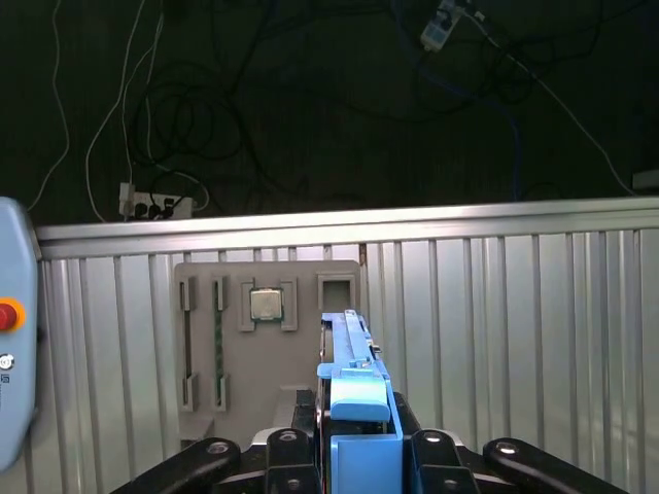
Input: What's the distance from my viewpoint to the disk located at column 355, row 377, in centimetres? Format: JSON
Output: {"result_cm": 13}
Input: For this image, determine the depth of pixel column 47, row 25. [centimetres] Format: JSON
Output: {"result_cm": 129}
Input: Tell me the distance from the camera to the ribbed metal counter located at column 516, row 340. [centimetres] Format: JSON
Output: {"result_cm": 47}
